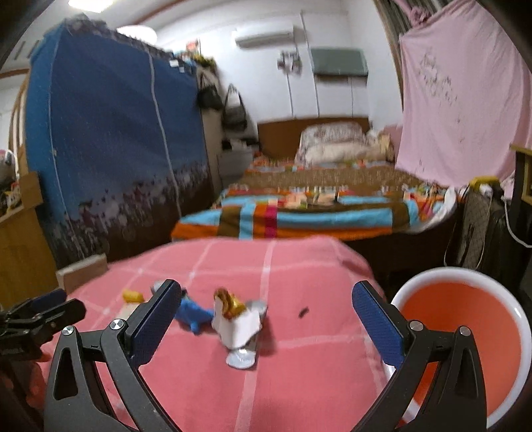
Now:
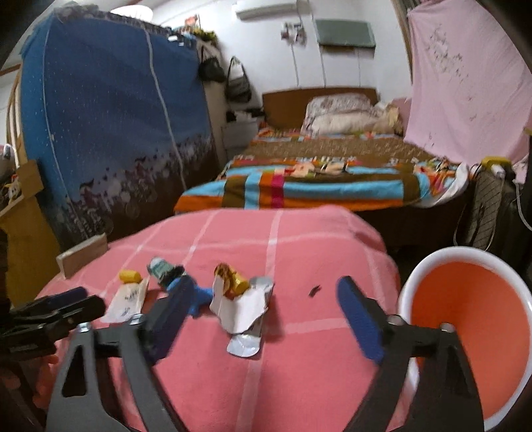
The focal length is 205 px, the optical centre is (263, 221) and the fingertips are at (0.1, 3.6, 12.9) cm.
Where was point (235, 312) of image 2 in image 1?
[233, 330]
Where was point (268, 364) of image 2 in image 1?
[263, 374]
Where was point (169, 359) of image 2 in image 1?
[174, 369]
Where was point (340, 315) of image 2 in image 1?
[330, 333]
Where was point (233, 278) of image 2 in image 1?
[231, 301]
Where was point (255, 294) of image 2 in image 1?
[250, 316]
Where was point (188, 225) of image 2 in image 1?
[186, 252]
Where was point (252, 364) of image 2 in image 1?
[249, 374]
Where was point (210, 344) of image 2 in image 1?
[211, 357]
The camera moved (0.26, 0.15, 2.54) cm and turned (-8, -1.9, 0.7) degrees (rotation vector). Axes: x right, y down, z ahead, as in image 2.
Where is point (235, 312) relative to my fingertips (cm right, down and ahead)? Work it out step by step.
In image 1: (233, 330)
Lens distortion: too large to triangulate
Estimated depth ~ 15.4 cm
Right of the camera ~ -2.3 cm
Down from the camera ~ 7.4 cm
Offset = (right, down, depth) - fingertips = (-2.3, 7.4, 15.4) - (0.1, 3.6, 12.9) = (-2.4, 3.8, 2.5) cm
Between the fingers? no
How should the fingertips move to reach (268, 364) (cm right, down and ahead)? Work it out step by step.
In image 1: (263, 374)
Lens distortion: too large to triangulate
Estimated depth ~ 11.6 cm
Right of the camera ~ 0.3 cm
Down from the camera ~ 9.8 cm
Offset = (right, down, depth) - fingertips = (0.3, 9.8, 11.6) - (0.1, 3.6, 12.9) = (0.2, 6.2, -1.3) cm
Between the fingers? no
